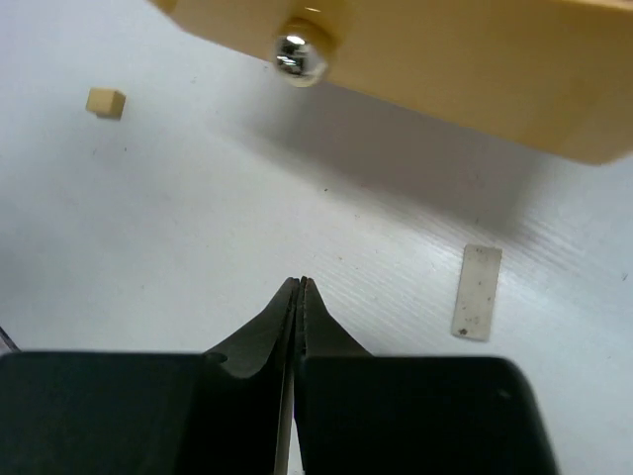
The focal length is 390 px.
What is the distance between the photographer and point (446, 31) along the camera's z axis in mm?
110

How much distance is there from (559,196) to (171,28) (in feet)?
1.124

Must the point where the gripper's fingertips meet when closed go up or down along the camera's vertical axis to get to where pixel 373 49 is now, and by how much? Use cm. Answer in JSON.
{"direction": "up", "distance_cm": 8.3}

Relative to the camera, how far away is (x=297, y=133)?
0.289 metres

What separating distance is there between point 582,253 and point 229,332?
236 mm

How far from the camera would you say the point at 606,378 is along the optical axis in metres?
0.205

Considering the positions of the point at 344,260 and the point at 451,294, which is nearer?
the point at 451,294

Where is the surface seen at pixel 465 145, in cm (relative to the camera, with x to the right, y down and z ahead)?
(9.4, -6.2, 24.5)

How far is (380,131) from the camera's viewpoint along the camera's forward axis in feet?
0.872

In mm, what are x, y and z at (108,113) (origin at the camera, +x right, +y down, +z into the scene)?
(-190, -119, 350)

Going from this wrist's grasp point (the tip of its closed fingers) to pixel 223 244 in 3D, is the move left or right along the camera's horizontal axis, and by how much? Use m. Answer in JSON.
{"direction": "left", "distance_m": 0.067}

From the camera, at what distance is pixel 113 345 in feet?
1.084

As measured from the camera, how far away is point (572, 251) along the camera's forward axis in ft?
0.713

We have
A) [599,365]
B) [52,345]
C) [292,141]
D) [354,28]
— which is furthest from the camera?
[52,345]

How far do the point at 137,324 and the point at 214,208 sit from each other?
0.390 ft

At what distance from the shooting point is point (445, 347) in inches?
9.29

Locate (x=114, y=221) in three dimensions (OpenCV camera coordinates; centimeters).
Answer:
(-18.2, -2.0, 34.6)

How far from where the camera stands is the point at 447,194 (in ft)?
0.805

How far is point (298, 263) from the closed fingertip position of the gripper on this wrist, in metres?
0.128

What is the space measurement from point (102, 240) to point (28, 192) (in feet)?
0.402

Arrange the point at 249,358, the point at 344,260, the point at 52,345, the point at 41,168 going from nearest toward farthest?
the point at 249,358 < the point at 344,260 < the point at 52,345 < the point at 41,168

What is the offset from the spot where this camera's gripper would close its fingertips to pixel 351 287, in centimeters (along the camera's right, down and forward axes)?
(3.0, 1.3, 11.2)

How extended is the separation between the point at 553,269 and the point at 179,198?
0.275 m

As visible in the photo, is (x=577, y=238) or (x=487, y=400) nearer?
(x=487, y=400)

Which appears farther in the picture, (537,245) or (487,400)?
(537,245)

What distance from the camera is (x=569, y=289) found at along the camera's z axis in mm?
216

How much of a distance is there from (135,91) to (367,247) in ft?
0.868
